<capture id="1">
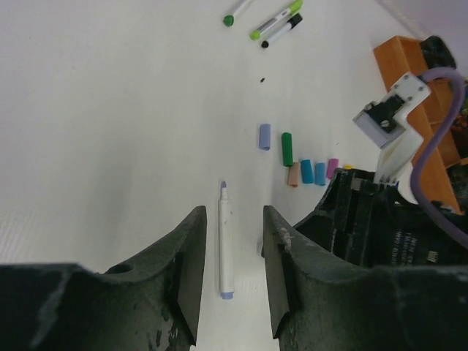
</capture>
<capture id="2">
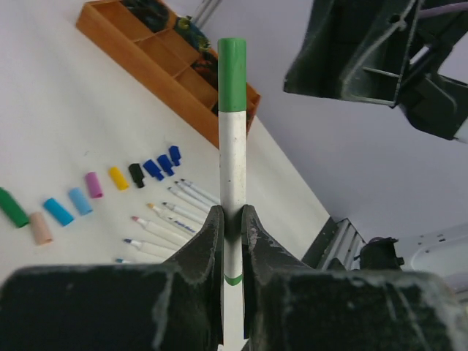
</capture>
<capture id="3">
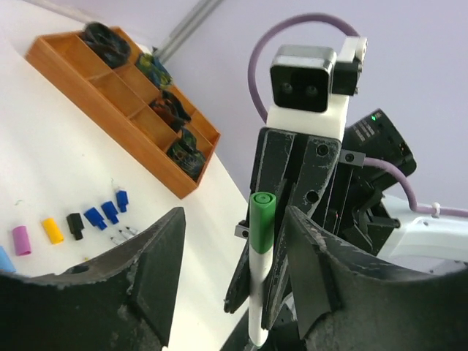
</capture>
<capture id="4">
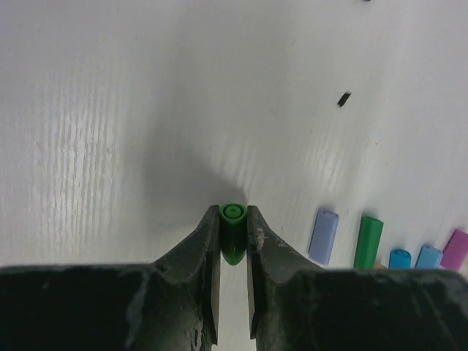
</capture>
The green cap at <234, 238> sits 12.9 centimetres from the camera.
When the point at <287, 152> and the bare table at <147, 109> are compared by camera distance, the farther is the point at <287, 152>.
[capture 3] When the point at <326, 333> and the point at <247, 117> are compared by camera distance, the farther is the point at <247, 117>.
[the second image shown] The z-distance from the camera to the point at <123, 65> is 49.3 centimetres.
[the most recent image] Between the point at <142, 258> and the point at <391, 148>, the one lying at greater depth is the point at <391, 148>.
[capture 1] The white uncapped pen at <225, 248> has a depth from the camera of 28.1 centimetres.
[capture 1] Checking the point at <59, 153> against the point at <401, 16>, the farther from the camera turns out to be the point at <401, 16>.
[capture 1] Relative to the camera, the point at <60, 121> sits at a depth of 22.6 centimetres.
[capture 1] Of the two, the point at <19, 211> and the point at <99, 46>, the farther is the point at <99, 46>.
